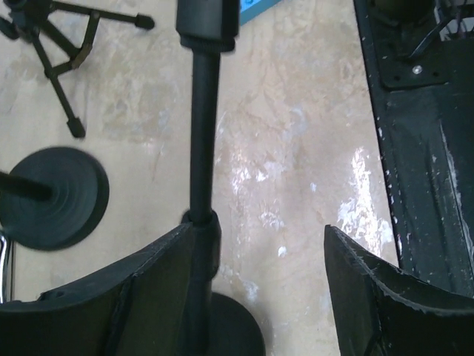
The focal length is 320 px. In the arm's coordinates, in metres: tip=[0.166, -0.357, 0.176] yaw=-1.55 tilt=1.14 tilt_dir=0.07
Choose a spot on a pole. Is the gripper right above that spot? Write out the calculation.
Pole: at (204, 148)
Where the gripper would land: (282, 255)
Gap right in the image: about -0.020 m
Gap up in the image: about 0.033 m
Image right, in the arm's axes = (cos(yaw), sin(yaw)) = (cos(-1.55), sin(-1.55)) = (0.021, -1.000)
Image up, in the arm's axes = (-sin(yaw), cos(yaw)) = (1.000, 0.021)
Move = gap right * image right + gap up * image up = -0.020 * (0.021, -1.000) + 0.033 * (1.000, 0.021) = (0.033, 0.021) m
New position = tip + move = (0.166, -0.357) + (0.033, 0.021) = (0.199, -0.336) m
Distance to move = sqrt(0.033^2 + 0.021^2) = 0.039 m
Lined up (within 0.02 m)? 0.039 >= 0.02, so no
